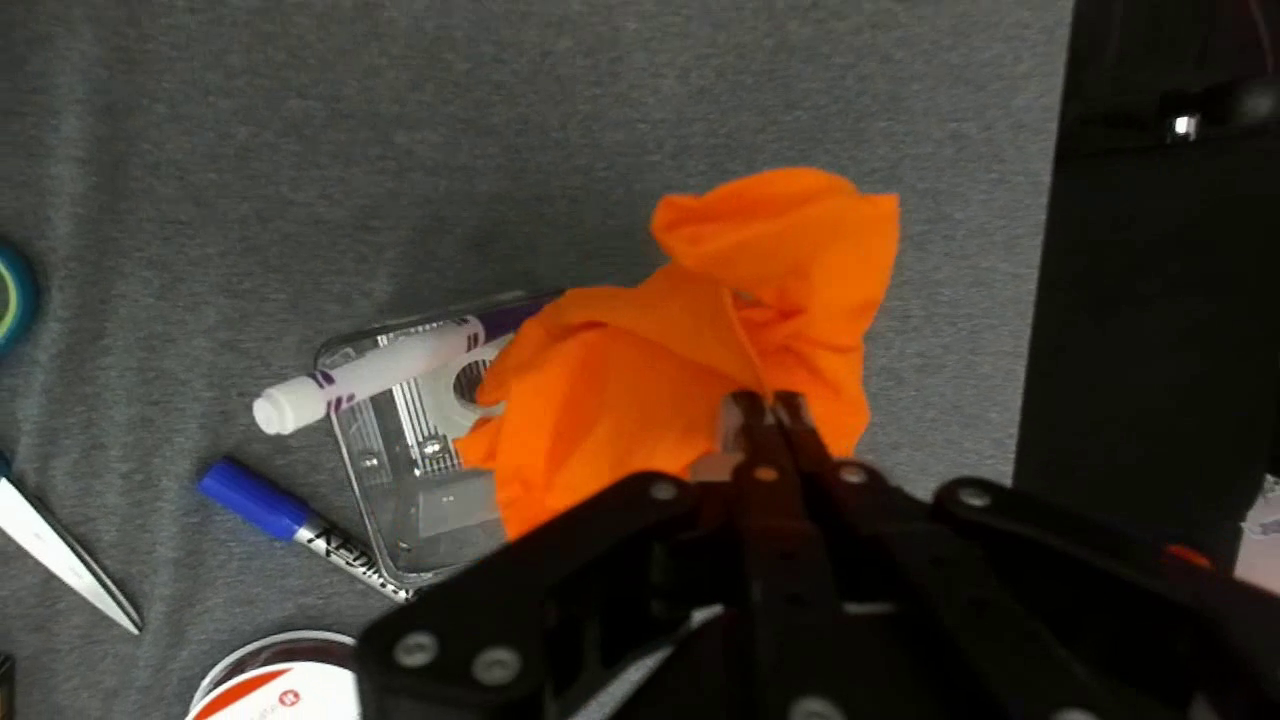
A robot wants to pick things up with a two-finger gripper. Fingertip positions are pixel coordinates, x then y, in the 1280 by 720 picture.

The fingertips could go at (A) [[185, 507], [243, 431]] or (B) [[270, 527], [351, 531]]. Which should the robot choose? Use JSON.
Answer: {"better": "A", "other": "too_narrow"}

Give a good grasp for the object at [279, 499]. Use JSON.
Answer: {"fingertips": [[264, 547], [319, 482]]}

